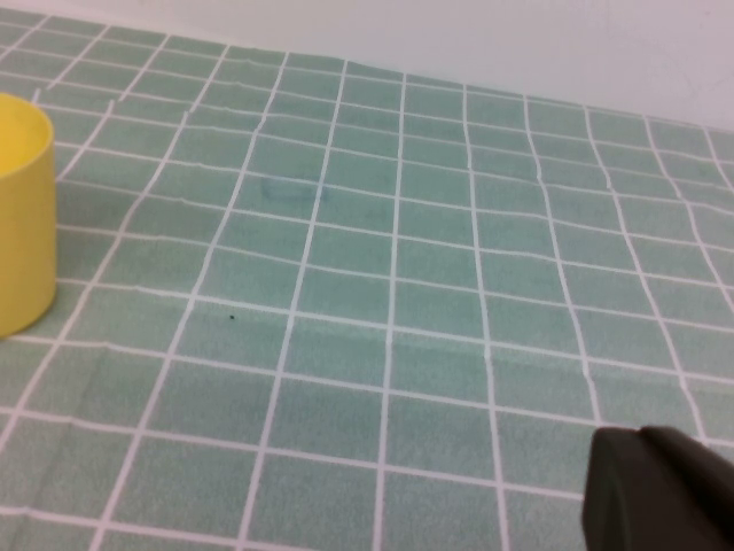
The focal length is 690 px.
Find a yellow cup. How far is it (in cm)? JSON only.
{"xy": [26, 129], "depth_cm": 29.2}
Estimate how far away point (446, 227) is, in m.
0.416
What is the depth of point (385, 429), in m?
0.294
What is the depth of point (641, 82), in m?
0.555
